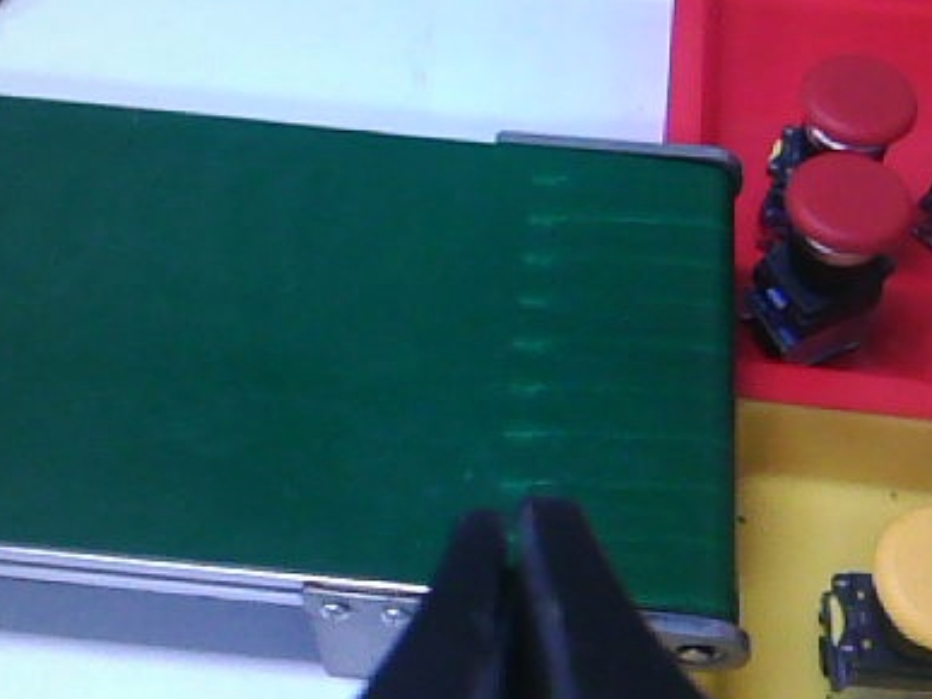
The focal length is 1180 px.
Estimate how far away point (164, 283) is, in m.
0.348
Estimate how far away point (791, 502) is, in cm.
38.5
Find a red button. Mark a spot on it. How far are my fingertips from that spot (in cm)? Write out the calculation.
Where the fingertips would meet: pixel (536, 601), depth ≈ 11.7 cm
Red button: pixel (858, 100), depth ≈ 38.2 cm
Ahead = object depth − fingertip depth = 38.2 − 11.7 = 26.5 cm
Right of the fingertips ≈ 11.0 cm
Down from the fingertips ≈ -8.8 cm
Total distance = √(ahead² + right² + down²) = √(26.5² + 11.0² + (-8.8)²) = 30.0 cm
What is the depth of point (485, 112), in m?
0.485
